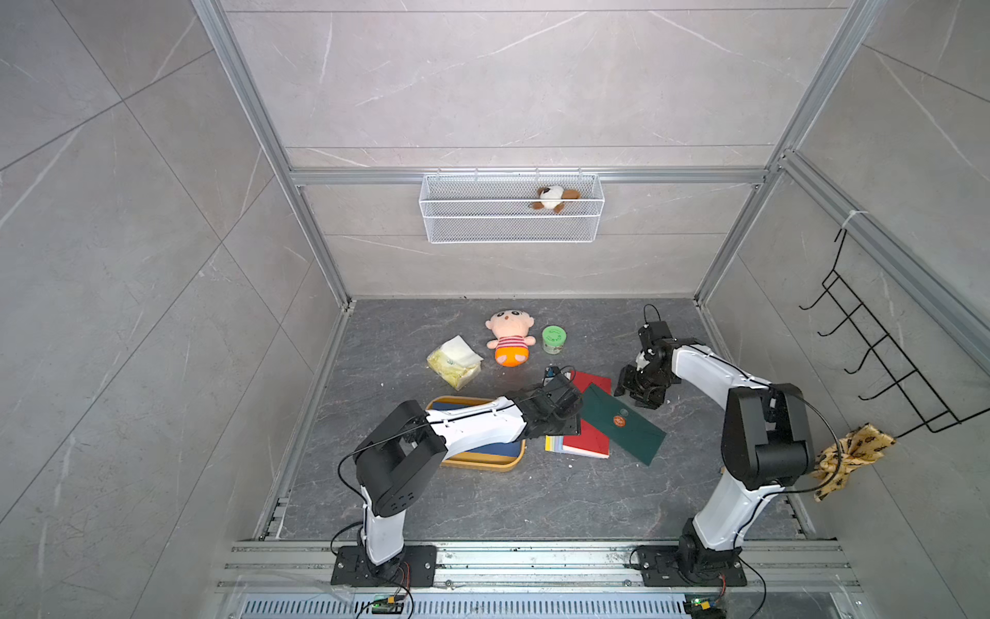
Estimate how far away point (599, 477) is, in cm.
86.7
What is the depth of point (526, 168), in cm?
92.4
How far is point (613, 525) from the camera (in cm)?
80.0
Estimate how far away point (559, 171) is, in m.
0.92
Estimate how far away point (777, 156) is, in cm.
89.3
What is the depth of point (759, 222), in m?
1.00
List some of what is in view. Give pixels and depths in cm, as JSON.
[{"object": "white wire mesh basket", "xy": [538, 207], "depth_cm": 89.9}, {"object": "aluminium mounting rail", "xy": [820, 565], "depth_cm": 76.1}, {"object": "small brown white plush dog", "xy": [546, 192], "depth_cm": 89.1}, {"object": "pink plush doll orange pants", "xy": [511, 326], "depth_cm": 105.0}]
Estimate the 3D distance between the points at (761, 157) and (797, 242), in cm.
23.1
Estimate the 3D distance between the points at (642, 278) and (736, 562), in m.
0.78
